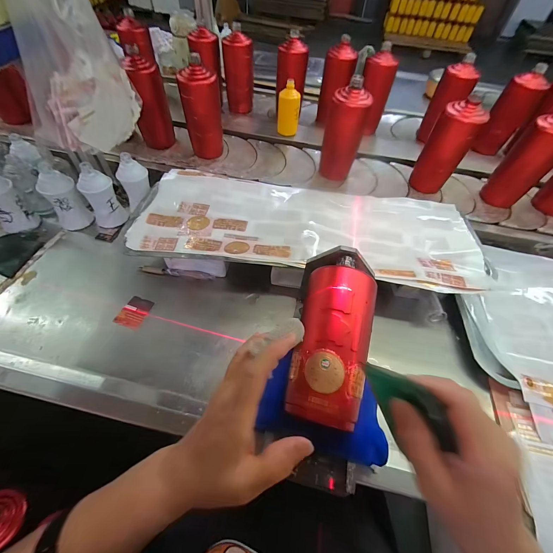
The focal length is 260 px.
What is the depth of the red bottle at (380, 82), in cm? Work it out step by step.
Edges: (391, 43), (364, 135)
True size ≈ 25.1 cm
Apparent size = √((391 − 364)² + (135 − 43)²) = 96 px
Depth = focal length × true size / apparent size = 260 × 25.1 / 96 = 68.0 cm
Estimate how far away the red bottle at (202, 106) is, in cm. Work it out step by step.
Edges: (192, 52), (213, 159)
True size ≈ 24.5 cm
Apparent size = √((213 − 192)² + (159 − 52)²) = 109 px
Depth = focal length × true size / apparent size = 260 × 24.5 / 109 = 58.4 cm
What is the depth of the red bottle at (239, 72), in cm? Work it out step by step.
Edges: (237, 30), (239, 114)
True size ≈ 24.0 cm
Apparent size = √((239 − 237)² + (114 − 30)²) = 84 px
Depth = focal length × true size / apparent size = 260 × 24.0 / 84 = 74.3 cm
